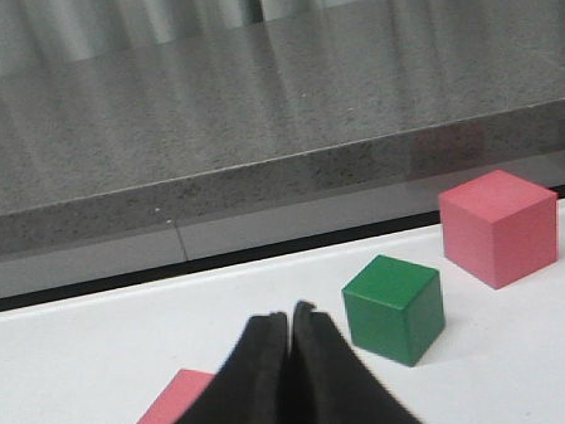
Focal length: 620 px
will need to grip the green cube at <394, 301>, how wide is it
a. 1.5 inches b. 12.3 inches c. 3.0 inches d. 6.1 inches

c

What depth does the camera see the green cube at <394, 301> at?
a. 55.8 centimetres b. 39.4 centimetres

b

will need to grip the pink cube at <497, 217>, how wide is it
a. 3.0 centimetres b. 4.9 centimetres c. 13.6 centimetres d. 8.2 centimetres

d

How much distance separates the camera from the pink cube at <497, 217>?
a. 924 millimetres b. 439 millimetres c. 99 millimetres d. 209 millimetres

b

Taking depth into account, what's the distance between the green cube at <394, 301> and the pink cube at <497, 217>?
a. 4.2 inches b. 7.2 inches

a

